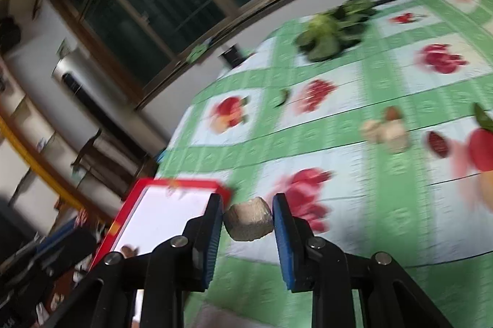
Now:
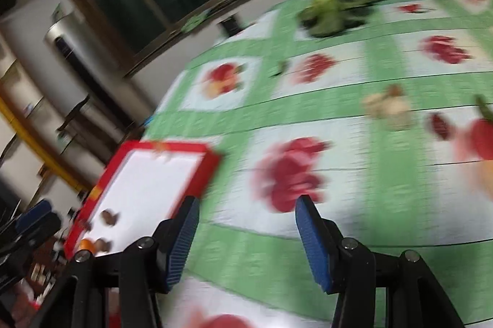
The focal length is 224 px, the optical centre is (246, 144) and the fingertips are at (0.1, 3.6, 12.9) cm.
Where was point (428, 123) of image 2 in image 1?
[426, 142]
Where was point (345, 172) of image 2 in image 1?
[347, 200]
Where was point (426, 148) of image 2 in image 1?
[424, 168]
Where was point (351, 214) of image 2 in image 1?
[353, 241]
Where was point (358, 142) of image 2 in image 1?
[358, 169]
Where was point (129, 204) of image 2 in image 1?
[147, 240]
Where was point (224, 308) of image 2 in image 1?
out of view
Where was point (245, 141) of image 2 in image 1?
[254, 175]
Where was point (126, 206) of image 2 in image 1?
[144, 242]
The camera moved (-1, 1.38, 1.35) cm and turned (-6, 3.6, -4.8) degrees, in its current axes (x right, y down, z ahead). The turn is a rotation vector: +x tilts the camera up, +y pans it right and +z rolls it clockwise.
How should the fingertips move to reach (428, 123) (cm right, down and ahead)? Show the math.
Same point in image 1: (426, 142)
Lens distortion: too large to triangulate
Estimated depth ≈ 15.2 cm
Right of the camera ≈ 16.7 cm
Down from the camera ≈ -1.9 cm
From the fingertips = (right, down, depth) - fingertips = (16.7, -1.9, 15.2) - (0.1, 3.6, 12.9) = (16.6, -5.5, 2.3) cm
If I closed now, would that point be between the fingertips? no
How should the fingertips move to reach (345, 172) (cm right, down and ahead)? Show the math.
Same point in image 1: (347, 200)
Lens distortion: large, but it mostly cancels out here
Without the rotation = (347, 200) rotated by (6, -3.6, 4.8) degrees = (325, 182)
Disparity in x = 325 - 345 = -20 px
Pixels from centre = 325 - 246 = 79 px
Depth = (focal length · move right - pixels from centre · move ahead) / disparity = (224 · (-1) - 79 · 1.35) / (-20) = (-224 - 106.65) / (-20) = -330.65 / (-20) = 16.5 cm
Right of the camera ≈ 8.0 cm
Down from the camera ≈ 2.2 cm
From the fingertips = (right, down, depth) - fingertips = (8.0, 2.2, 16.5) - (0.1, 3.6, 12.9) = (7.9, -1.4, 3.6) cm
If I closed now, would that point be between the fingertips? no
